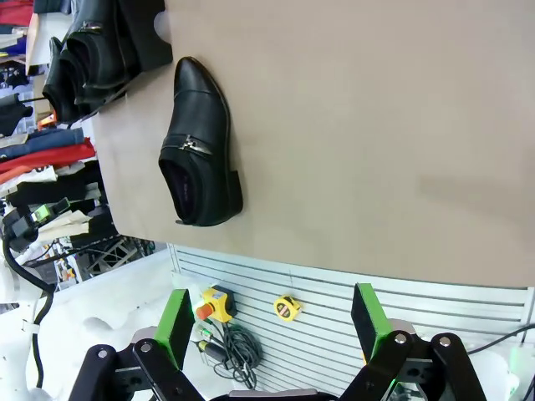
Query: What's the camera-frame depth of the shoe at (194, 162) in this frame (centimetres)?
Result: 41.7 centimetres
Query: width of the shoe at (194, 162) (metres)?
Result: 0.102 metres
